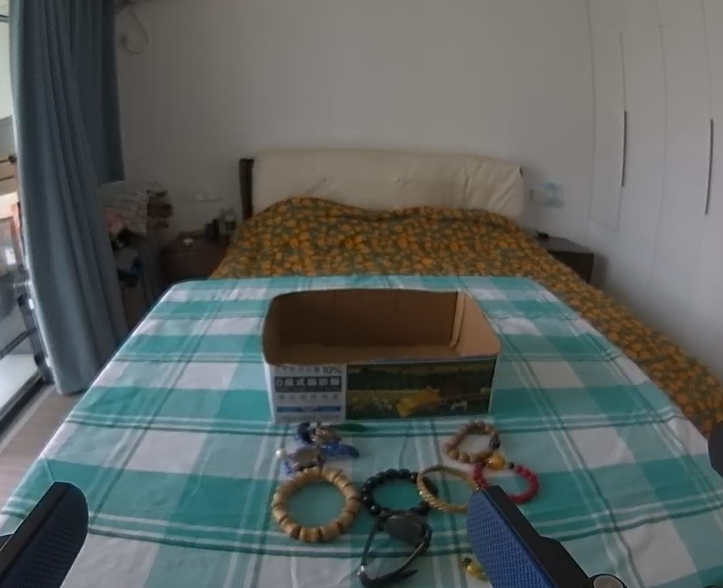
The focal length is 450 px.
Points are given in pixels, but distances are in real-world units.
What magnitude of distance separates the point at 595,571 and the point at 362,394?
12.79 inches

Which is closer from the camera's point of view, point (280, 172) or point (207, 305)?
point (207, 305)

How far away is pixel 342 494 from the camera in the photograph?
0.415 meters

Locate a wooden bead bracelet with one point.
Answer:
[316,505]

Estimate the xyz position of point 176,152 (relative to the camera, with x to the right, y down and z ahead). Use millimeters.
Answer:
(-1128, -932, 2625)

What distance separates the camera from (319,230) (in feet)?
7.847

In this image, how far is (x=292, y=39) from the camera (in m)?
2.462

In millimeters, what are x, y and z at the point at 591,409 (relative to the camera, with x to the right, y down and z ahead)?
(331, 146, 568)

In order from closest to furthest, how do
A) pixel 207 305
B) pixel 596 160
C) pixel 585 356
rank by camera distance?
pixel 585 356, pixel 207 305, pixel 596 160

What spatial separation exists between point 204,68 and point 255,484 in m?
2.729

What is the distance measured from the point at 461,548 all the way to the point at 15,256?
8.378 ft

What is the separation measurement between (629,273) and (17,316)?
361.7cm

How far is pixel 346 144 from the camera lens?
8.874 ft

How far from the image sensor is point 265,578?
0.311m

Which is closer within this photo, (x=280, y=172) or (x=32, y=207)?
(x=32, y=207)

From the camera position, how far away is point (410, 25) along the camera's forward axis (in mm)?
2495

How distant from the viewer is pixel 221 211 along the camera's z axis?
276.6 centimetres

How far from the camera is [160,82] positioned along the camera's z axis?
8.069ft
